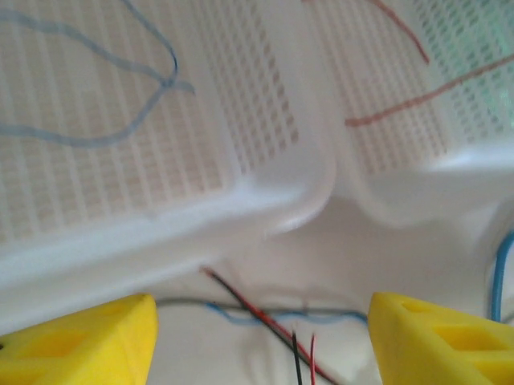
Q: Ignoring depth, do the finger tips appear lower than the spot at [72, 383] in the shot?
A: No.
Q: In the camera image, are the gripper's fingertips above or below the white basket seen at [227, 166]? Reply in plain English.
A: The gripper's fingertips appear below the white basket seen at [227, 166] in the camera image.
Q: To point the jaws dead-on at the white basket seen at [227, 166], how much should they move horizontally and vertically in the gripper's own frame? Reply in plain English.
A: Move 29 mm to the left and 26 mm down.
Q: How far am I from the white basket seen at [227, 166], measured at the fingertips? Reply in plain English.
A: 191 mm.
